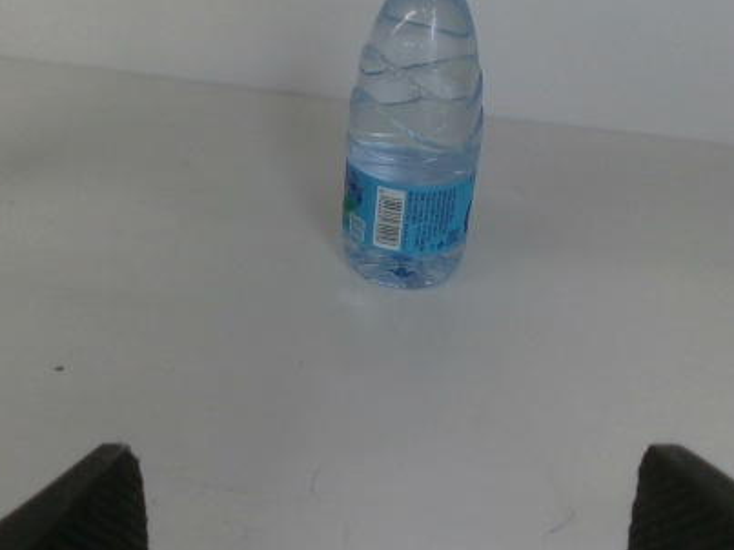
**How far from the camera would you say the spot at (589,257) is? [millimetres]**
around 471 millimetres

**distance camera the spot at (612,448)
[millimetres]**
around 341 millimetres

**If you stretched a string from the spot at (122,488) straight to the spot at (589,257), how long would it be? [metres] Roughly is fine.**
around 0.40 metres

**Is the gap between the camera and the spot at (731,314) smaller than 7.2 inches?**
no

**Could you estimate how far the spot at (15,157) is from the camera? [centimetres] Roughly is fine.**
around 52 centimetres

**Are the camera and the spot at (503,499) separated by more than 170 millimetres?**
yes

